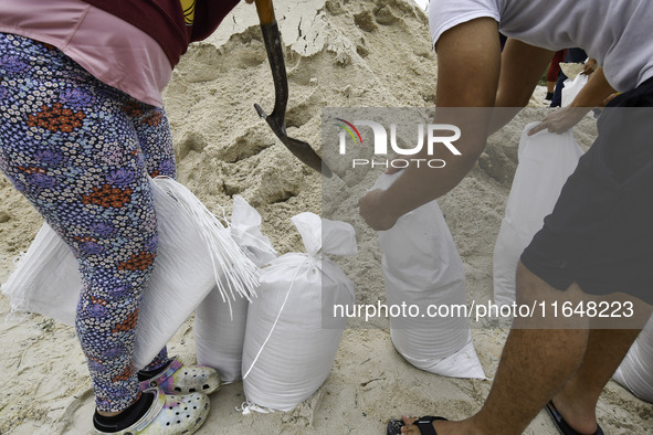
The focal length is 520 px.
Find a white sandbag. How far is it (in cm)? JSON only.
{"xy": [423, 287], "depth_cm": 147.5}
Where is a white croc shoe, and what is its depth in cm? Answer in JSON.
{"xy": [183, 379], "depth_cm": 140.1}
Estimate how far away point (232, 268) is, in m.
1.244
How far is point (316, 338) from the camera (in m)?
1.330
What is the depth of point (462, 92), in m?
1.059
